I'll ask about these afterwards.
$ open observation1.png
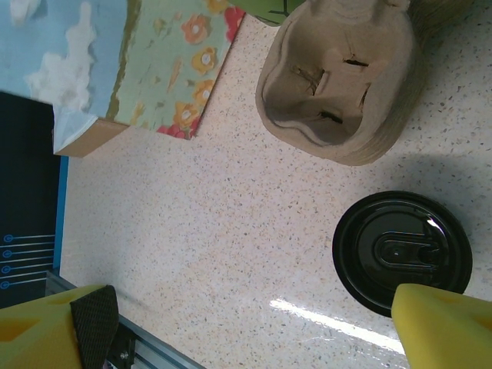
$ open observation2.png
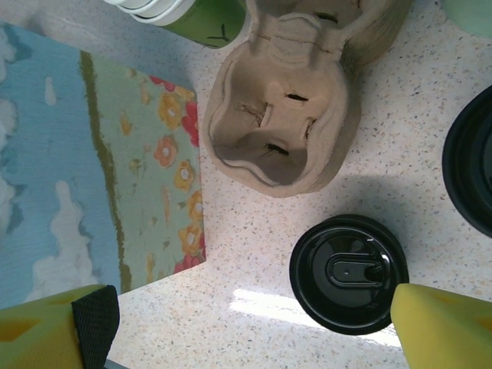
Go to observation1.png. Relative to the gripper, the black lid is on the right.
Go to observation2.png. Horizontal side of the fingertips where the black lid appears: right
